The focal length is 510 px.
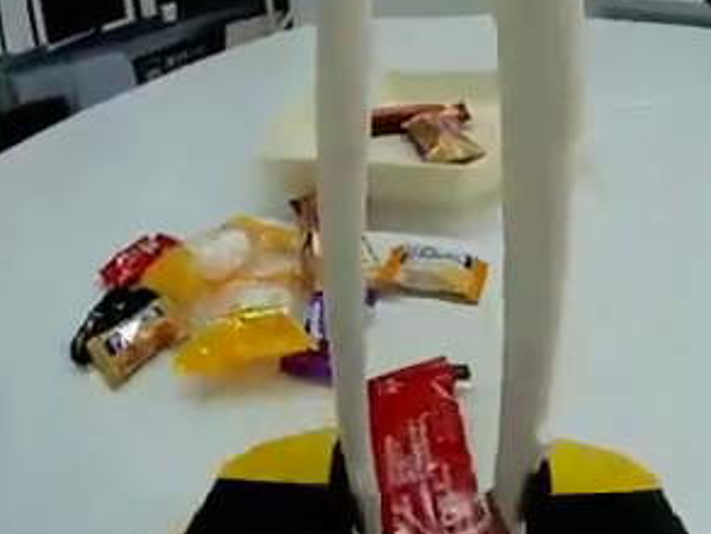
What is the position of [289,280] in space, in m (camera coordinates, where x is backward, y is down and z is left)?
(-0.221, 0.006, 0.028)

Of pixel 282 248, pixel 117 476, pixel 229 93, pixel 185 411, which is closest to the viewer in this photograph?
pixel 117 476

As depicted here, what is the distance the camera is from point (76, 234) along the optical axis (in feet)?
1.037

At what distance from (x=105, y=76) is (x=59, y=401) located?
2.267 m

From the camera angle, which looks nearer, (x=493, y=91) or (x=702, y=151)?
(x=702, y=151)

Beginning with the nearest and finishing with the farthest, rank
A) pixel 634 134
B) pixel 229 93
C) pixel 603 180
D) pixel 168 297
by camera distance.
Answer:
pixel 168 297, pixel 603 180, pixel 634 134, pixel 229 93

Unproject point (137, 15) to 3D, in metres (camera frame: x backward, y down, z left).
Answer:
(-3.735, -2.062, 1.954)

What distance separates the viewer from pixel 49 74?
7.014 ft

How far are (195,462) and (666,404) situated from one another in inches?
6.15

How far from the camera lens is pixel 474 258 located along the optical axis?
0.223 metres

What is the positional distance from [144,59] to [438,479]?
228.4 cm

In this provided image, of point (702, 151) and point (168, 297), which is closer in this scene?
point (168, 297)

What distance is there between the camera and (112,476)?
15.3 cm

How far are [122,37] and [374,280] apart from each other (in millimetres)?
2369

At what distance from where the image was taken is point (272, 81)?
0.601 metres

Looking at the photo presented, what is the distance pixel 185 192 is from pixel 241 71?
0.418 metres

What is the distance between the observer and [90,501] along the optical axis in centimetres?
14.4

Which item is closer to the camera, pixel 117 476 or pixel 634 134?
pixel 117 476

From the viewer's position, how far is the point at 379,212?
0.278 metres

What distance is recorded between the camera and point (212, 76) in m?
0.702

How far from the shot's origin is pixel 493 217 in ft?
0.852

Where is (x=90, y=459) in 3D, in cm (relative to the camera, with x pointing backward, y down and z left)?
(-15.9, 7.1, 9.7)

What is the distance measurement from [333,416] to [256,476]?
79 mm
